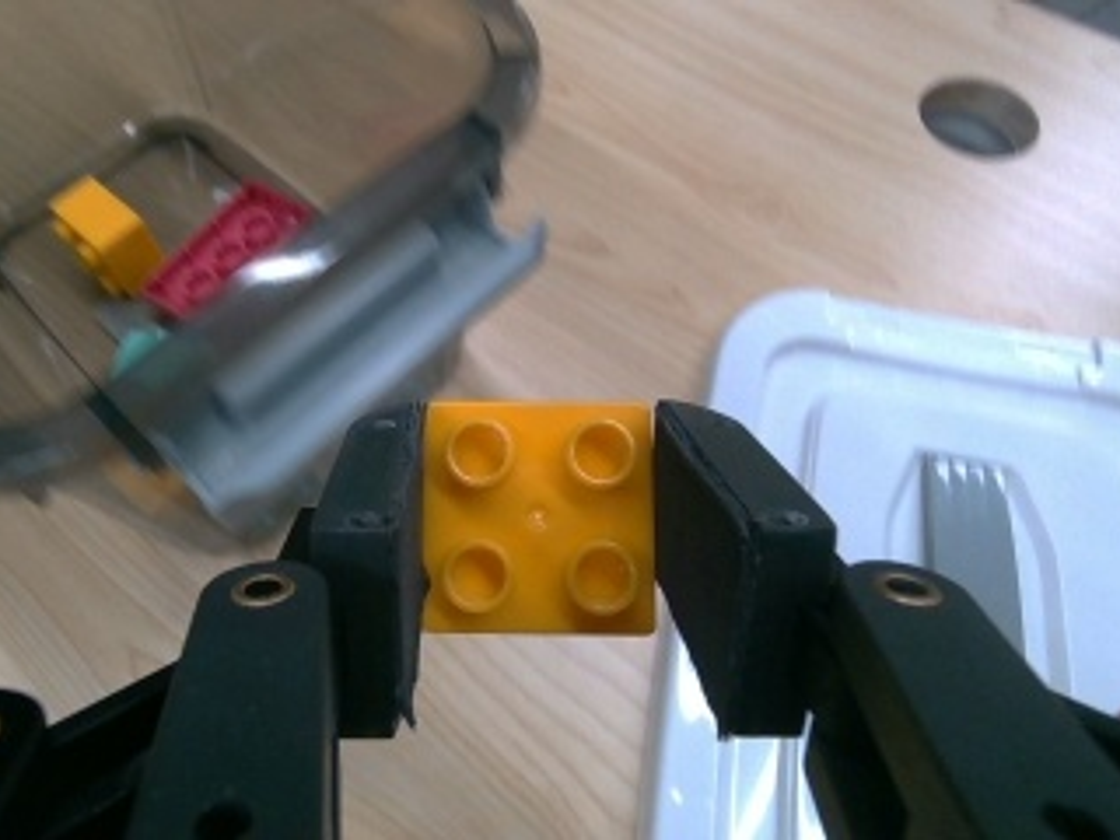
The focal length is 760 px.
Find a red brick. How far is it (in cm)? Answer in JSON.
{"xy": [229, 250], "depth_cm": 28.9}
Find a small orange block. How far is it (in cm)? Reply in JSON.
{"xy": [103, 225], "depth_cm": 26.8}
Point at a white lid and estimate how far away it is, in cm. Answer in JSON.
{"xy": [859, 491], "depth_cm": 24.7}
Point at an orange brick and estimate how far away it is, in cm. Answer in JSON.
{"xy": [540, 516], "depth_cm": 9.8}
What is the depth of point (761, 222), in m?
0.307
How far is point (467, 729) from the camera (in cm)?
22.7
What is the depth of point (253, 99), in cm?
34.4
